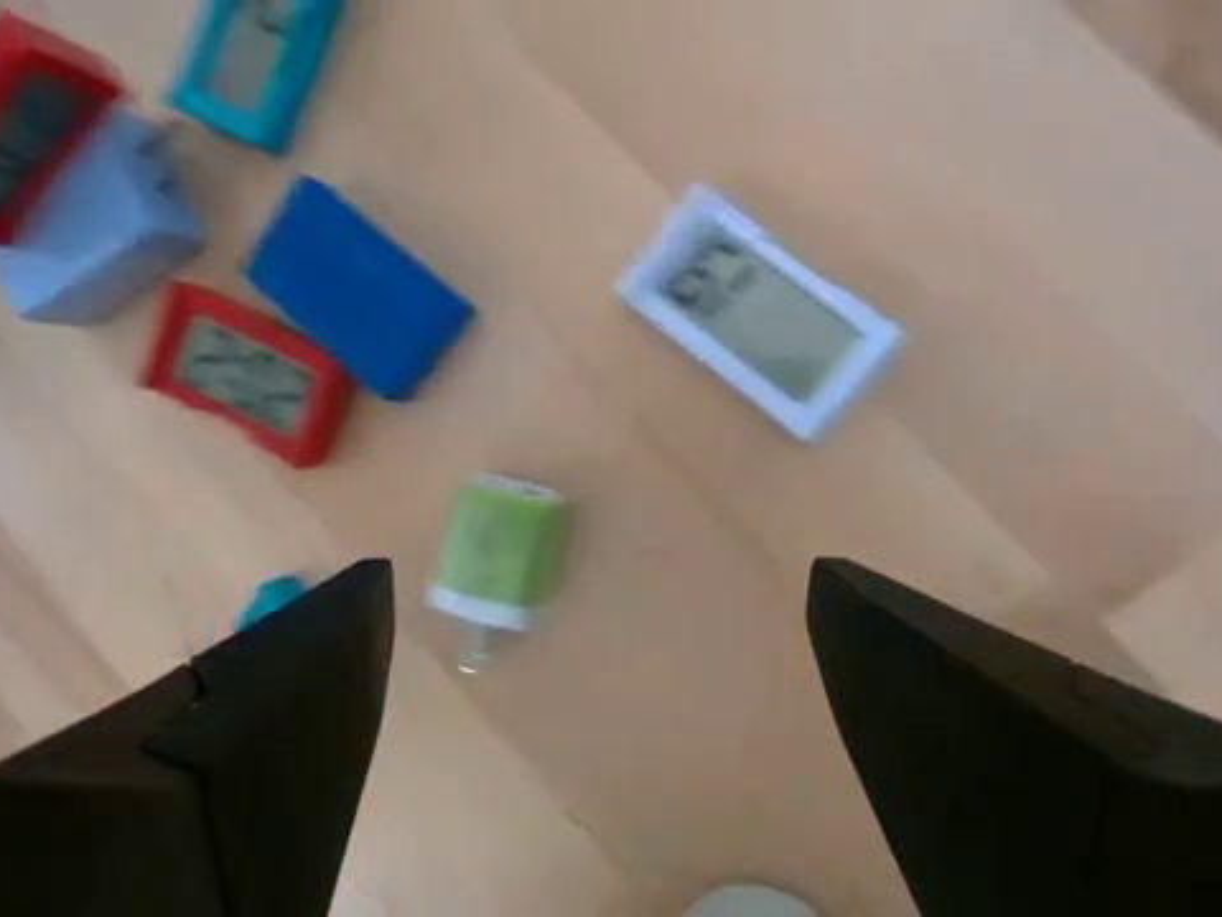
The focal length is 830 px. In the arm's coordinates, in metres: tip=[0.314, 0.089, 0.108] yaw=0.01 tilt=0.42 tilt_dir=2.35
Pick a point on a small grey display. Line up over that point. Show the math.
Small grey display: at (238, 370)
Spot straight below the gripper: (710, 496)
Error right in the image: about -0.138 m
Error up in the image: about 0.035 m
Image right, in the arm's axes = (cos(yaw), sin(yaw)) = (cos(0.01), sin(0.01)) = (1.000, 0.010)
Image up, in the arm's axes = (-sin(yaw), cos(yaw)) = (-0.010, 1.000)
Move = error right * image right + error up * image up = -0.138 * (1.000, 0.010) + 0.035 * (-0.010, 1.000) = (-0.138, 0.034) m
New position = tip + move = (0.314, 0.089) + (-0.138, 0.034) = (0.176, 0.123) m
Distance to move = sqrt((-0.138)^2 + 0.034^2) = 0.142 m
Lined up already (within 0.02 m)? 0.142 >= 0.02, so no
